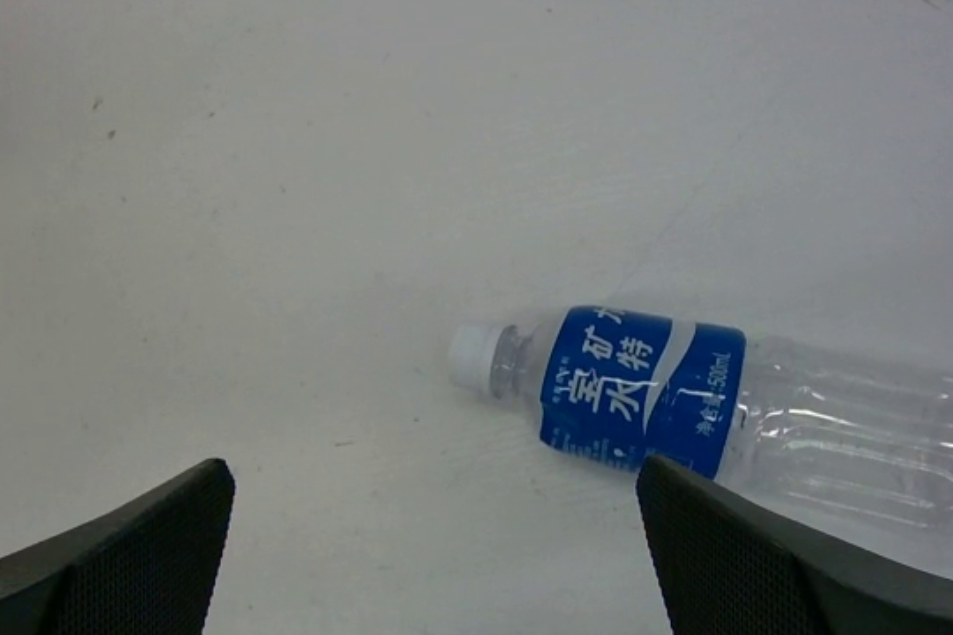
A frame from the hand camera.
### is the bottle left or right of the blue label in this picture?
right

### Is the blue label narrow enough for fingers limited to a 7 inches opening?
yes

